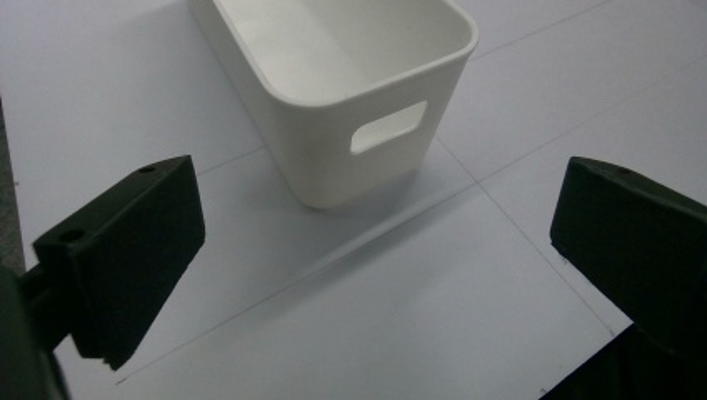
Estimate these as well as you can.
What is the distance between the camera and the surface at [399, 132], in mm? Tell me briefly.
Somewhere near 177 mm.
Which is at a greater distance from the camera, the surface at [124, 30] or the surface at [391, 377]? Tell me briefly.
The surface at [124, 30] is farther.
camera to the surface at [154, 72] distance pls
Measure in mm. Tell me briefly.
About 269 mm from the camera.
i need the depth for the surface at [334, 135]
Measure in mm. Tell me briefly.
Close to 150 mm.
Please compare the surface at [19, 170] and the surface at [607, 110] and say which is nearer to the camera. Tell me briefly.
The surface at [19, 170] is in front.
Work out how far the surface at [19, 170] is from the surface at [154, 72]. Measure in mm. Tell me briefly.
The distance is about 107 mm.
